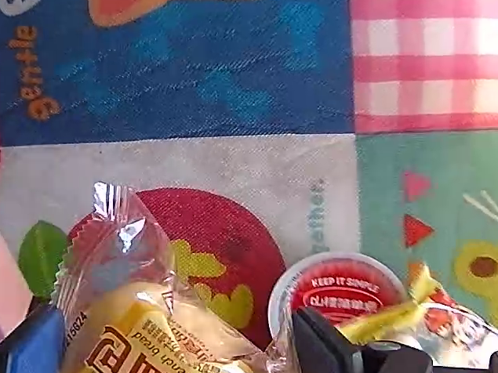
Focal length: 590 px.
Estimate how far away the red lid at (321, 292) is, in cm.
23.8
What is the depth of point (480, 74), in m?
0.269
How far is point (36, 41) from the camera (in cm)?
31.3
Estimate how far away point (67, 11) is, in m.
0.304
